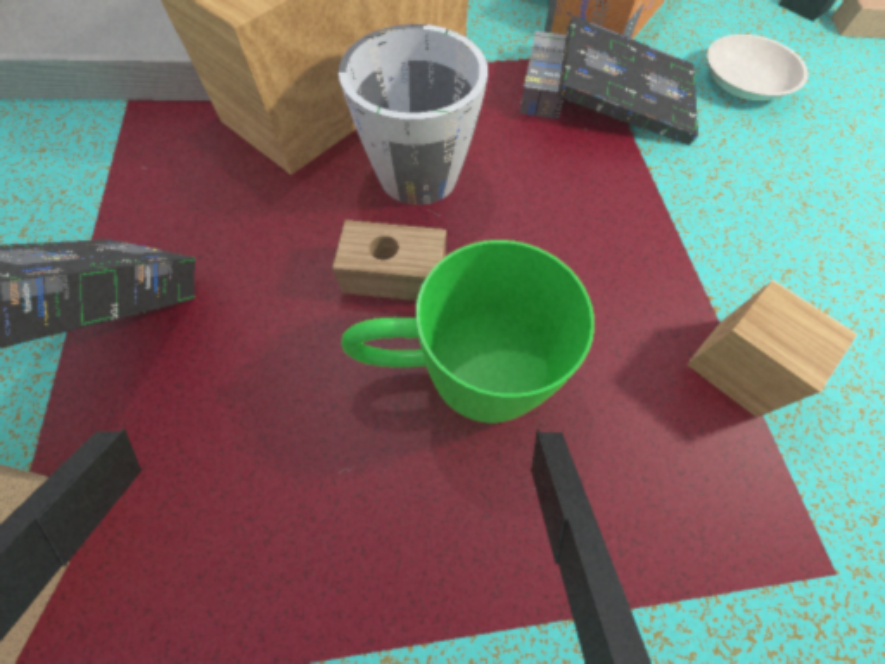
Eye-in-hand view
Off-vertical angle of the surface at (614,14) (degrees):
0
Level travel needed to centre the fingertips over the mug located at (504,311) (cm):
9.9
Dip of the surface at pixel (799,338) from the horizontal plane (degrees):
0
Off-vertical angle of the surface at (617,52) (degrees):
77
